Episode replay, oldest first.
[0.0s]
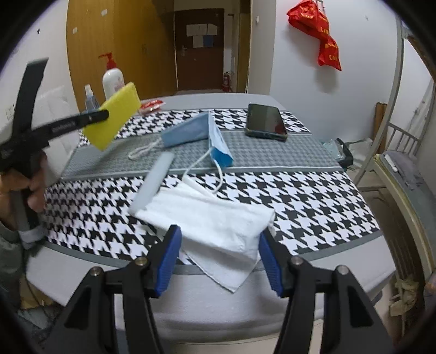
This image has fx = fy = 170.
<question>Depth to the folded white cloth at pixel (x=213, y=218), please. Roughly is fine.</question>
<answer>Approx. 0.14 metres</answer>
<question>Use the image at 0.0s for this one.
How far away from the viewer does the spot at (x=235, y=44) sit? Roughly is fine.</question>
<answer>Approx. 2.21 metres</answer>
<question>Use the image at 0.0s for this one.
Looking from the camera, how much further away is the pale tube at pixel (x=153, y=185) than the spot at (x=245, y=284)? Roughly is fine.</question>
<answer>Approx. 0.07 metres</answer>
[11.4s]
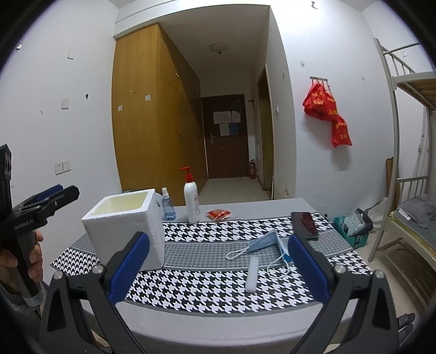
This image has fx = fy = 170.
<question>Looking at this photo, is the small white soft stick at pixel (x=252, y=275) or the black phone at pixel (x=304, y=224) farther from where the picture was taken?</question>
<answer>The black phone</answer>
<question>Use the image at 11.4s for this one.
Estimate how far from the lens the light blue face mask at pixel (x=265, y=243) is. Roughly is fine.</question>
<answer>Approx. 0.42 metres</answer>
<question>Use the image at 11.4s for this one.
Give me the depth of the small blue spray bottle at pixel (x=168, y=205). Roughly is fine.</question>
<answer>Approx. 0.62 metres</answer>
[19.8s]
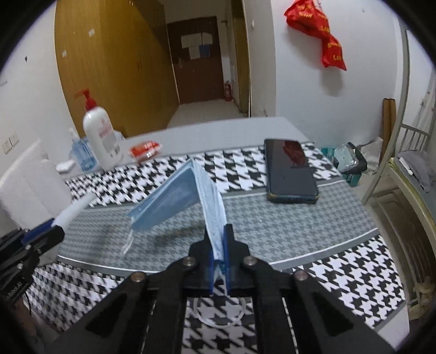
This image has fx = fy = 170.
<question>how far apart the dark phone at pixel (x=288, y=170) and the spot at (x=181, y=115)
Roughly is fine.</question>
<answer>Approx. 3.02 metres</answer>
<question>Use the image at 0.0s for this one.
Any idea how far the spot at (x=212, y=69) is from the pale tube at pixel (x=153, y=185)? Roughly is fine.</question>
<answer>Approx. 3.86 metres</answer>
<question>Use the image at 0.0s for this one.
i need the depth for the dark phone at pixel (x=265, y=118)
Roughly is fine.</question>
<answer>Approx. 0.32 metres</answer>
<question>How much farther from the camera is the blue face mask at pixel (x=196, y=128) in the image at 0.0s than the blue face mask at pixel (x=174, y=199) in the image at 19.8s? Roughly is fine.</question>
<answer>0.10 metres</answer>
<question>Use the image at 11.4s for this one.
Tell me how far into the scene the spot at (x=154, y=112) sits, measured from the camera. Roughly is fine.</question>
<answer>Approx. 1.46 metres</answer>
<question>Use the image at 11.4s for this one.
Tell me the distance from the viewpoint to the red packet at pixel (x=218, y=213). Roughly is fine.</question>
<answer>Approx. 0.60 metres</answer>
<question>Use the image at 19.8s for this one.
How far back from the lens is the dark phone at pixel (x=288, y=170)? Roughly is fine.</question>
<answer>Approx. 0.25 metres</answer>
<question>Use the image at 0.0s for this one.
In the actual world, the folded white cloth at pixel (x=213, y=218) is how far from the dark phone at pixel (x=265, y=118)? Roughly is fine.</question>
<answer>Approx. 0.27 metres</answer>
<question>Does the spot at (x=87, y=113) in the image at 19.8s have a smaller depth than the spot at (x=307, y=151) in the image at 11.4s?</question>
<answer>Yes</answer>
